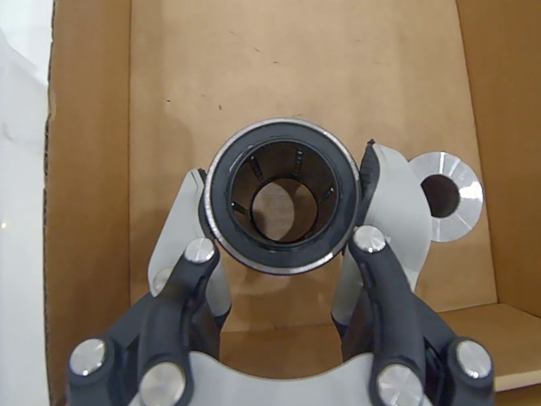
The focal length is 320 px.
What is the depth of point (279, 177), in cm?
16.8
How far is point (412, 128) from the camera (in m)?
0.19
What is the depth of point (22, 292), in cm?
16.2
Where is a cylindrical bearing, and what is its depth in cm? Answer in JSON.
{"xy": [281, 191], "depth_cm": 17.6}
